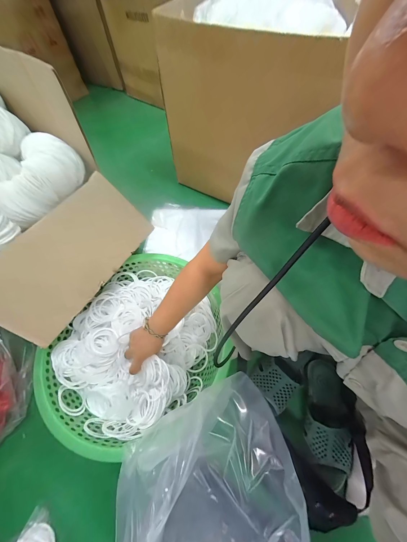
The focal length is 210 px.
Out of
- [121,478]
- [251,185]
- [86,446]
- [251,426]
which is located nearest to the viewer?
[251,185]

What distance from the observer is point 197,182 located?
1000 mm

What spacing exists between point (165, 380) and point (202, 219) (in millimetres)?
558

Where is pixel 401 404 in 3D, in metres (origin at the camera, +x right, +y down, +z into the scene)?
(0.190, 0.128, 0.200)

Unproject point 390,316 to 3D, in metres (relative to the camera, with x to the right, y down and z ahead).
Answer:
(0.167, 0.041, 0.186)

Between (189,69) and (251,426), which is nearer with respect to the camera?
(251,426)

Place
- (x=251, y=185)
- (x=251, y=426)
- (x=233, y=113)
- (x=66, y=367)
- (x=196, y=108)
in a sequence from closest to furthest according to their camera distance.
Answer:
(x=251, y=185) → (x=251, y=426) → (x=66, y=367) → (x=196, y=108) → (x=233, y=113)

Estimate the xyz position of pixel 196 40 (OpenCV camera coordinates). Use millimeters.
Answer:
(-15, -531, 478)

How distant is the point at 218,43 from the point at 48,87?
0.426 meters

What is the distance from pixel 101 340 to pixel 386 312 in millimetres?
595

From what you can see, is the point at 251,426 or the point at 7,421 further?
the point at 7,421

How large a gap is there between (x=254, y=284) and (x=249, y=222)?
6.9 cm

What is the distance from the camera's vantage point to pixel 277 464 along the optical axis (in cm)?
21.1

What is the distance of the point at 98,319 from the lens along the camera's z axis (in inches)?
21.41

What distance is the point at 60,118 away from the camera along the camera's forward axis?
480mm

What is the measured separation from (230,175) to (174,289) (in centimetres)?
84.0

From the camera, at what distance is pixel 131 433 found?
0.426 metres

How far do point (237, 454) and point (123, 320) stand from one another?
0.430 m

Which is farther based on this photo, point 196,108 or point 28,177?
point 196,108

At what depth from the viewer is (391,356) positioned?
0.205 m

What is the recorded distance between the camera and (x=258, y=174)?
0.690ft

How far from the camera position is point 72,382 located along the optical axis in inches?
18.44

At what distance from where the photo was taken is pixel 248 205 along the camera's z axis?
21.0 centimetres
